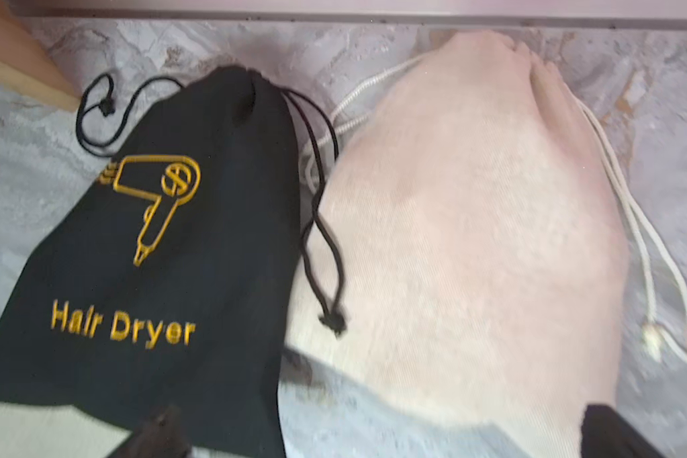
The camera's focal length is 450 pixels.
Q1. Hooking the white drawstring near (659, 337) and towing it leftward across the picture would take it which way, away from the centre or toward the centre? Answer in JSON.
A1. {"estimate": "toward the centre"}

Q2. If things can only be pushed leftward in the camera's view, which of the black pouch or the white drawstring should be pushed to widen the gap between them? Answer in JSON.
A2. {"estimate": "the black pouch"}

